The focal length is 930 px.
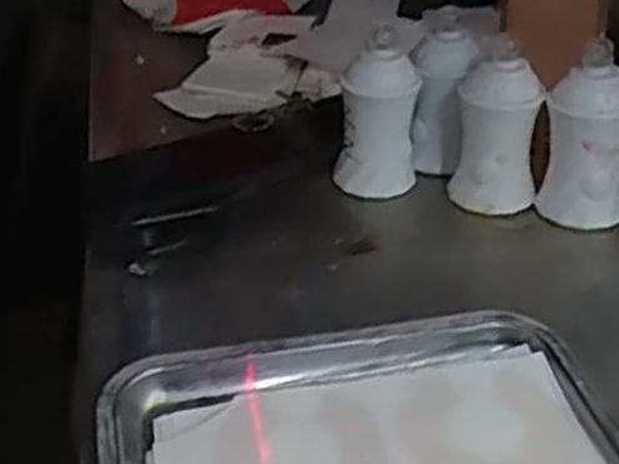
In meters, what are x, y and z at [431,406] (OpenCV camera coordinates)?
(0.064, 0.092, 0.507)

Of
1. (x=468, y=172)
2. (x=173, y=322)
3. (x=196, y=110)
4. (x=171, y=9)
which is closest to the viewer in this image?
(x=173, y=322)

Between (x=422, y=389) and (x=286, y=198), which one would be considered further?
(x=286, y=198)

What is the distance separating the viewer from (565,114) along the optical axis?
63.7cm

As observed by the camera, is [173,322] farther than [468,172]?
No

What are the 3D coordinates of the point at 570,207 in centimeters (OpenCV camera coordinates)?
(17.5, -1.7, 65.4)

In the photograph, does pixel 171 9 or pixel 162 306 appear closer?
pixel 162 306

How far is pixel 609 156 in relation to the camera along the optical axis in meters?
0.633

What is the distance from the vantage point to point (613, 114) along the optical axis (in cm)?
62.3

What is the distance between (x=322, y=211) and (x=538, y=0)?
217mm

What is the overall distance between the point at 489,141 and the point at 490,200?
0.043m

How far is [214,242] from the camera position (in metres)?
0.644

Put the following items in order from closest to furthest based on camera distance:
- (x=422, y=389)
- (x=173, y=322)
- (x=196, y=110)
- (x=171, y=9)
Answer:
1. (x=422, y=389)
2. (x=173, y=322)
3. (x=196, y=110)
4. (x=171, y=9)

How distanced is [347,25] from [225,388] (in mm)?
485

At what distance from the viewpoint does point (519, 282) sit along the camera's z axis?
638 mm

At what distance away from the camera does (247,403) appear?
509mm

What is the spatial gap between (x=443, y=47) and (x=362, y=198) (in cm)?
12.4

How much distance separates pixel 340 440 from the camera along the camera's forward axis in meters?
0.489

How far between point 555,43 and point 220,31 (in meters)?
0.335

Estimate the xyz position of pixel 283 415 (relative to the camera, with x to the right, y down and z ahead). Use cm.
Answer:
(-1.4, 9.8, 50.4)

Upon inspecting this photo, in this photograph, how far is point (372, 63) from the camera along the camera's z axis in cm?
67.0

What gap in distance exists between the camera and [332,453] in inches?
18.95

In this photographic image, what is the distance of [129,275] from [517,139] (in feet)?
0.911
